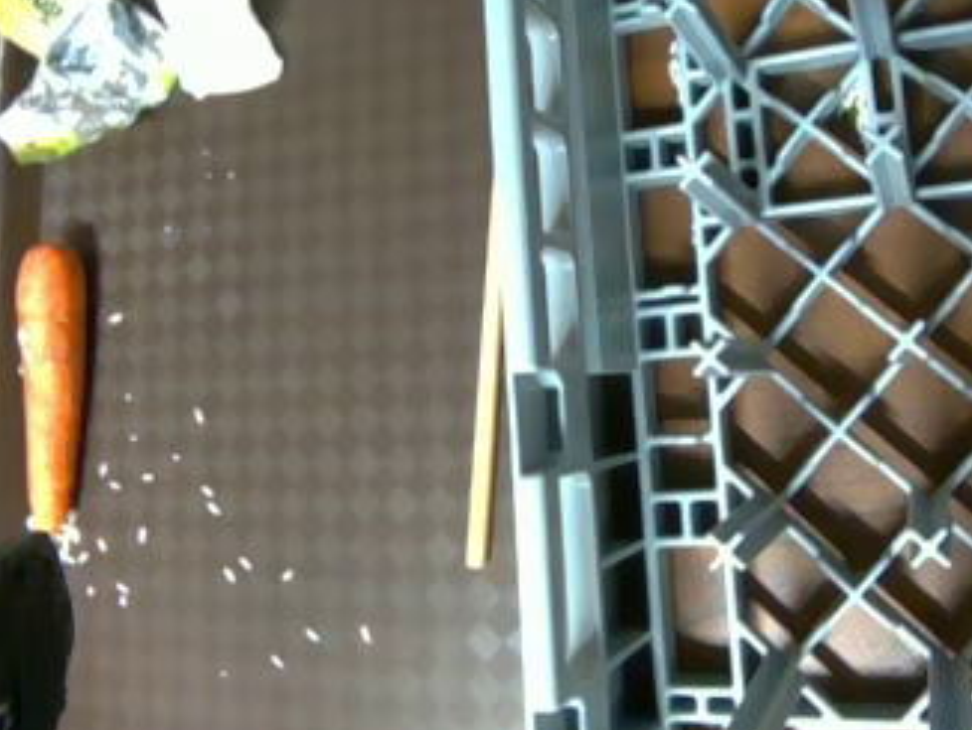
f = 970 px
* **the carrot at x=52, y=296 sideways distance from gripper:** Left: 24.9 cm.
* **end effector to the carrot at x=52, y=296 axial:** 32.6 cm.
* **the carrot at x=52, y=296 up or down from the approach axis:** Down.
